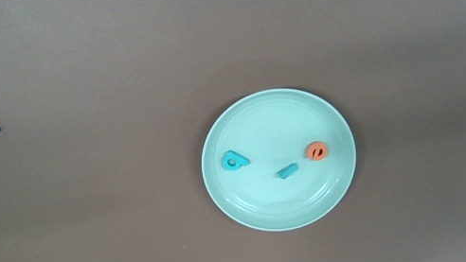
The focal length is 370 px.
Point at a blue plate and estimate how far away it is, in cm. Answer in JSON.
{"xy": [256, 144], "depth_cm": 48.7}
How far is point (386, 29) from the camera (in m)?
0.423
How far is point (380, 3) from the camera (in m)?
0.412
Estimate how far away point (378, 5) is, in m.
0.413
